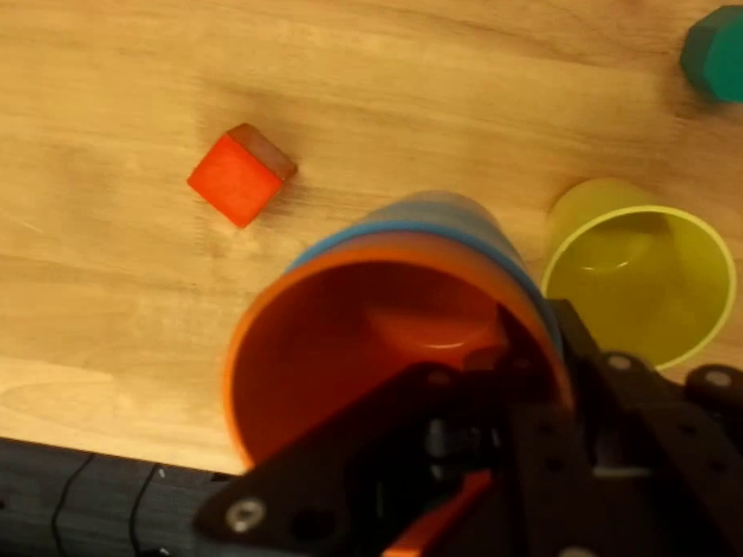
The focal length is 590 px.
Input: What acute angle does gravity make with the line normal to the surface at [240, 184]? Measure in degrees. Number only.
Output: 1
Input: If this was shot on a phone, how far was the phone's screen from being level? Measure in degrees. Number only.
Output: 27
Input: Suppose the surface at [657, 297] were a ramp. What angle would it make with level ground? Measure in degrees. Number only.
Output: 82
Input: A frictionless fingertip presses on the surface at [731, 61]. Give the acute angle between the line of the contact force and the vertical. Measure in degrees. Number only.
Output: 3
